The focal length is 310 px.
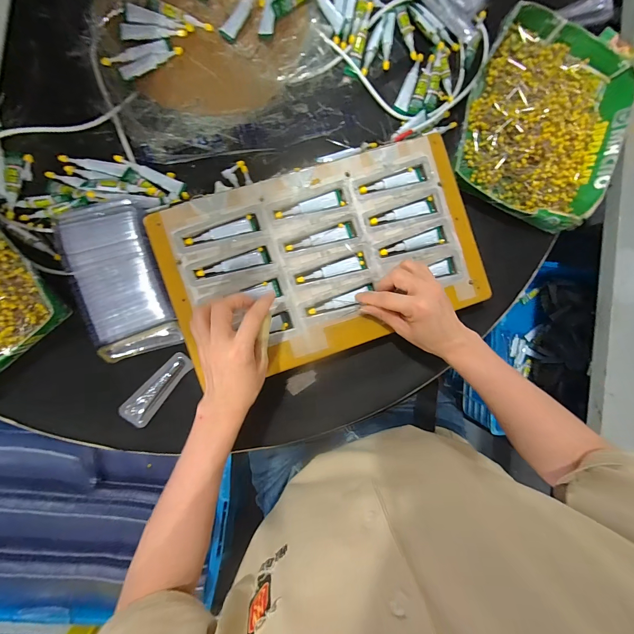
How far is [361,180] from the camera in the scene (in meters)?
0.383

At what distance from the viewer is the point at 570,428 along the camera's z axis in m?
0.319

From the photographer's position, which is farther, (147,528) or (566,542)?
(147,528)

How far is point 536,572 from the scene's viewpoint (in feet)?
0.559

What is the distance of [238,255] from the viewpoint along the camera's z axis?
36.8cm

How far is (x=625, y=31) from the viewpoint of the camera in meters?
0.462

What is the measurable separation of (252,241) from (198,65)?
23.8 cm

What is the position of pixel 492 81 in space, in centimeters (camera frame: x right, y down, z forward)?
(24.9, -33.4, 43.6)

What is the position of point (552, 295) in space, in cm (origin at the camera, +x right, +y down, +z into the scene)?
(57.8, -5.3, 75.5)

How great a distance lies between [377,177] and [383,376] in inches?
10.44

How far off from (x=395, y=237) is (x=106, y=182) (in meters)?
0.353

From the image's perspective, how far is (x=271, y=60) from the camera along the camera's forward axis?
404 mm

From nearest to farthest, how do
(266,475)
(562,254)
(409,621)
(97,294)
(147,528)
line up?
(409,621), (147,528), (97,294), (266,475), (562,254)

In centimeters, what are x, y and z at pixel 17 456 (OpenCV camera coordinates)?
(-47.4, 22.1, 48.7)

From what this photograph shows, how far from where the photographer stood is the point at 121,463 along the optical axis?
55.8 cm

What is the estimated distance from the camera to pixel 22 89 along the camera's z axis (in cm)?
36.9

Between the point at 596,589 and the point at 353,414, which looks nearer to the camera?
the point at 596,589

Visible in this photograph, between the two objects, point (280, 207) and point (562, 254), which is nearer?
point (280, 207)

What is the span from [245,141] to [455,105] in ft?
0.971

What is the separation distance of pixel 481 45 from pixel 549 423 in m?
0.510

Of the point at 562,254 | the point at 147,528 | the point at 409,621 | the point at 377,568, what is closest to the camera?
the point at 409,621

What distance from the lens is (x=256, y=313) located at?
12.06 inches
